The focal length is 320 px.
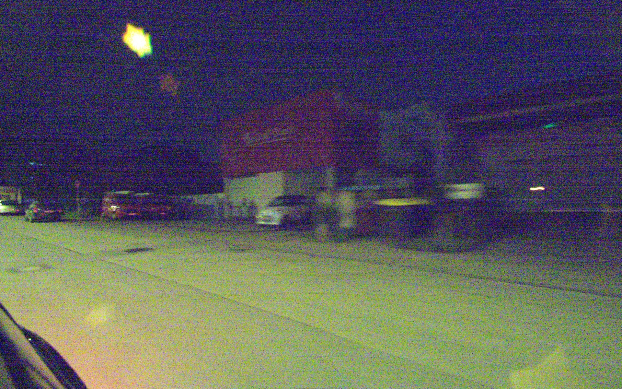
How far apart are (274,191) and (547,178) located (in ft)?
48.0

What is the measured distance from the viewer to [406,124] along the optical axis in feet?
82.8

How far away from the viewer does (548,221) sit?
12.3 m

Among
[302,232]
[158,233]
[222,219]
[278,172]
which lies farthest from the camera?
[222,219]

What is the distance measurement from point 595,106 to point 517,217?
5718mm

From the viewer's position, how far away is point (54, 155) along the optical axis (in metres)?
38.3

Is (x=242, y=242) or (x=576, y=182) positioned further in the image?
(x=576, y=182)

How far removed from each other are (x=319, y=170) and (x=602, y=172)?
43.3 feet

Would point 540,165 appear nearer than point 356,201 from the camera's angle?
No

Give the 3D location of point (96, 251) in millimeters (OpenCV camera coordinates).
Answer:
(-6295, 1688, 9692)

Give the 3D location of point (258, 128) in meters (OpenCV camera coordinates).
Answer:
(-3.19, -4.14, 21.36)

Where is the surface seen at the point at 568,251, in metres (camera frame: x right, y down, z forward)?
(6.11, 1.31, 7.53)

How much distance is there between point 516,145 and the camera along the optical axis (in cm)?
1645

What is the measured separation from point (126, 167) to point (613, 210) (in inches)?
2120

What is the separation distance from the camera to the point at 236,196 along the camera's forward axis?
23165 millimetres

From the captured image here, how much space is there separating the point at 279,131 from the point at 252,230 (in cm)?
772

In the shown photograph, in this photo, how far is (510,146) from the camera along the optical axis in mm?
16602

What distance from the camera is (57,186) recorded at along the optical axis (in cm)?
3729

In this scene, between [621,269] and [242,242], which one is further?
[242,242]

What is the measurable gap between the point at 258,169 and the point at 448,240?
14.8m

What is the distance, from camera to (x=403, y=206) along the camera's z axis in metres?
9.04

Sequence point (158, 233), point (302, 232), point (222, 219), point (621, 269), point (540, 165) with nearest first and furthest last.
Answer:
point (621, 269), point (302, 232), point (158, 233), point (540, 165), point (222, 219)

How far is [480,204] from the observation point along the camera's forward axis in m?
9.99
